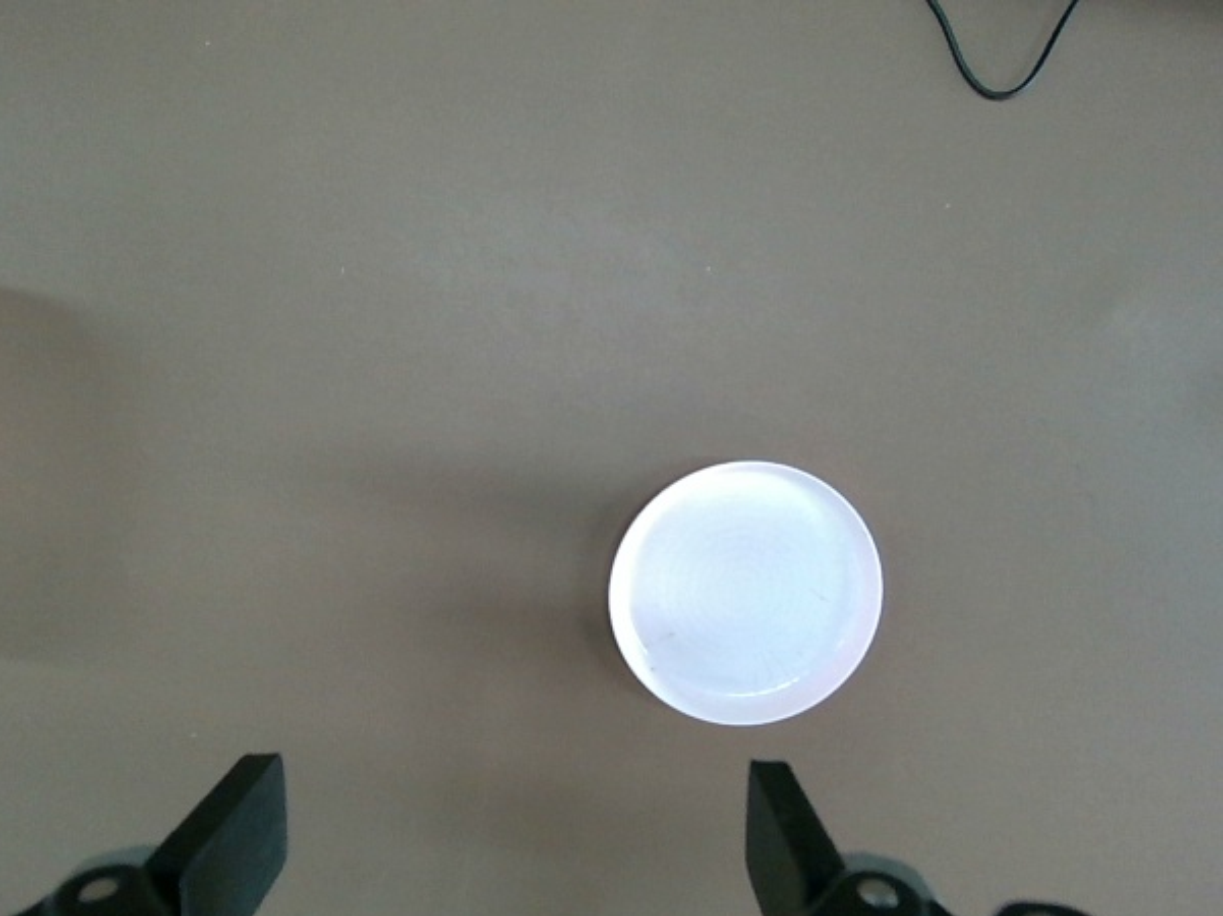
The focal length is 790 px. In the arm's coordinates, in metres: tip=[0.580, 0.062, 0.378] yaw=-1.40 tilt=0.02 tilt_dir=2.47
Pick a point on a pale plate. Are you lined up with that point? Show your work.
Pale plate: at (743, 591)
Where the gripper would land: (563, 507)
Offset right in the image: about 0.124 m
Offset up in the image: about -0.060 m
Image right, in the arm's axes = (cos(yaw), sin(yaw)) = (cos(-1.40), sin(-1.40)) = (0.170, -0.985)
Image up, in the arm's axes = (-sin(yaw), cos(yaw)) = (0.985, 0.170)
Move = offset right * image right + offset up * image up = 0.124 * (0.170, -0.985) + (-0.060) * (0.985, 0.170) = (-0.038, -0.132) m
Target = tip + move = (0.580, 0.062) + (-0.038, -0.132) = (0.542, -0.070) m
Length of the move = sqrt((-0.038)^2 + (-0.132)^2) = 0.137 m
Lined up (within 0.02 m)? 0.137 >= 0.02, so no
